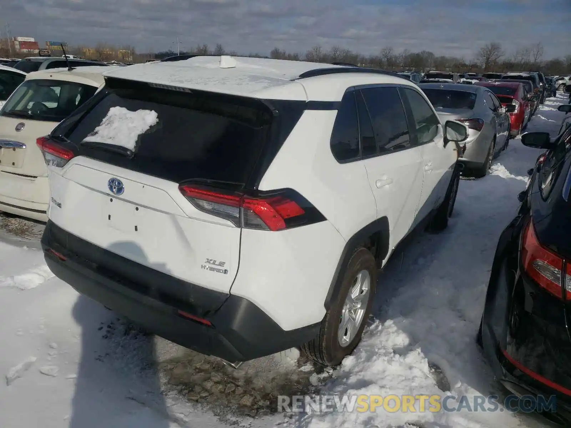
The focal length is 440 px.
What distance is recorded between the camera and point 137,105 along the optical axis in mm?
2594

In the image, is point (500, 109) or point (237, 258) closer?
point (237, 258)

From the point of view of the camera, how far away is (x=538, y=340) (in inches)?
86.3

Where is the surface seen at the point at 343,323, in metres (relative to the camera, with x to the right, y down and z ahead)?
(0.38, 0.72, 2.91)

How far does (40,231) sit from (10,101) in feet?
5.12

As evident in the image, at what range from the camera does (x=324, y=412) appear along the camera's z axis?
8.53 ft

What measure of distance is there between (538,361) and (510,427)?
644 millimetres

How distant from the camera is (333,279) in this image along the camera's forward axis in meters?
2.50

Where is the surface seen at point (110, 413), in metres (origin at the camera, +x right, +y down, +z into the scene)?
(-0.96, 1.10, 2.43)

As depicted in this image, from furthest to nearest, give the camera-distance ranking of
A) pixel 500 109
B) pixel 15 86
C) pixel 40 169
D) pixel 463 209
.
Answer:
pixel 500 109 > pixel 15 86 > pixel 463 209 > pixel 40 169

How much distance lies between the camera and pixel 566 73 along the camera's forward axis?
243 ft

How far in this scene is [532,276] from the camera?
2.25m

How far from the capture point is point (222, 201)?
206 centimetres

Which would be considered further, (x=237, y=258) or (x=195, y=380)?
(x=195, y=380)

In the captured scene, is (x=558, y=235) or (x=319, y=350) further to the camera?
(x=319, y=350)

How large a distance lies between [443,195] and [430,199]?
71cm

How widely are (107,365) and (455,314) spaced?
8.75 ft

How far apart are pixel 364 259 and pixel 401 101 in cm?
157

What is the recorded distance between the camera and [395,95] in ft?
11.8

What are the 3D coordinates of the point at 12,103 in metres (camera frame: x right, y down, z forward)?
(-3.10, -1.25, 5.00)

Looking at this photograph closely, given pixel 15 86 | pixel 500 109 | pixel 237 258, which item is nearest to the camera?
pixel 237 258

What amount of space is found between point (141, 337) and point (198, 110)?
1.73m

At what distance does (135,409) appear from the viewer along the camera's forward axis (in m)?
2.49
